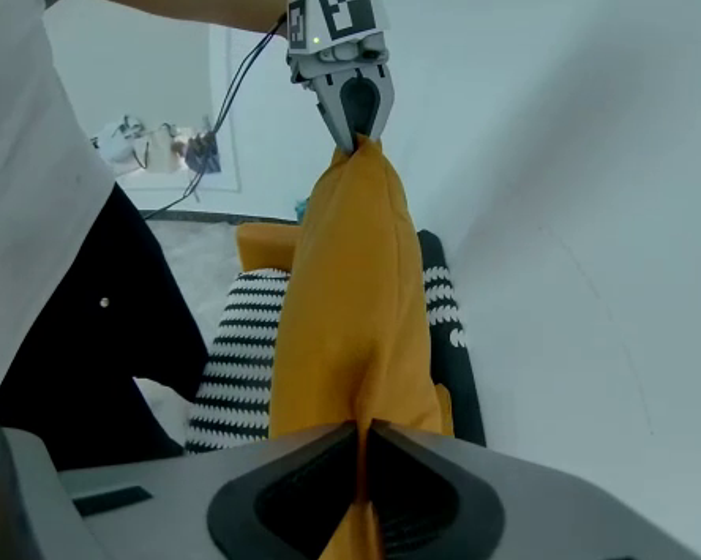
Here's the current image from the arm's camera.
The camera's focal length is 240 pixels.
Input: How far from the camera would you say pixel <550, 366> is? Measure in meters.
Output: Somewhere near 0.266 meters.
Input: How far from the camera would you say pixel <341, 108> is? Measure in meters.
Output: Somewhere near 0.252 meters.
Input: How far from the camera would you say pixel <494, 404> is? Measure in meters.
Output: Somewhere near 0.359 meters.
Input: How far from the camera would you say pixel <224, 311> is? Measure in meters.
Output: Somewhere near 0.771 meters.
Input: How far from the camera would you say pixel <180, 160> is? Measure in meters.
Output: Somewhere near 1.226 meters.
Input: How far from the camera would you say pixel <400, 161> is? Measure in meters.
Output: Somewhere near 1.183 meters.
